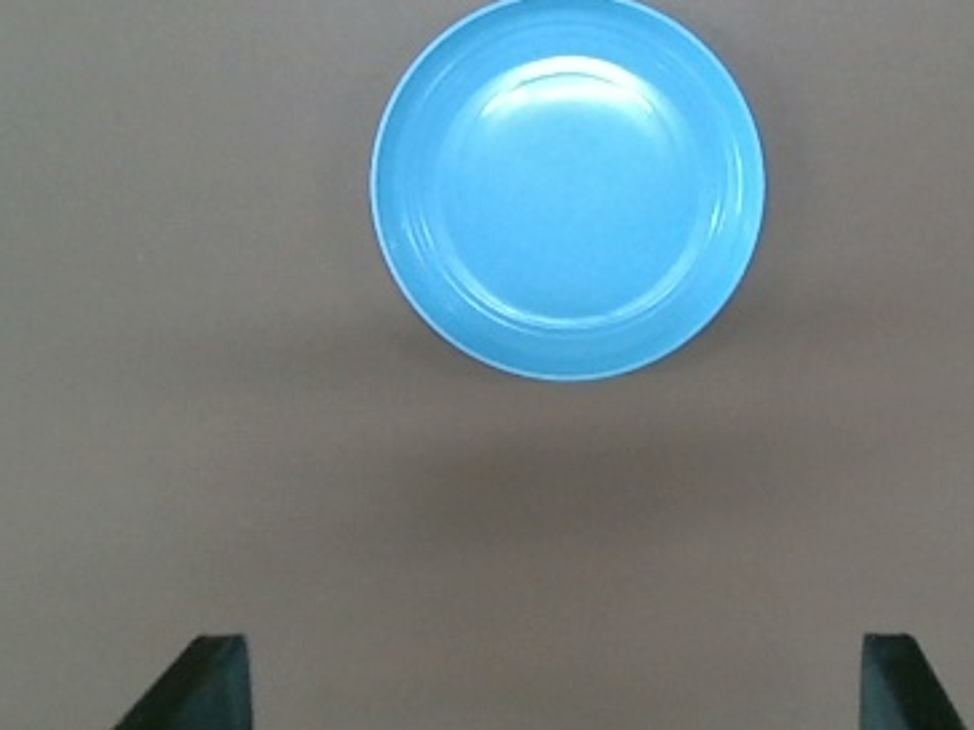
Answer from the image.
approach-axis distance from the gripper tips to the blue plate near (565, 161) (cm): 38
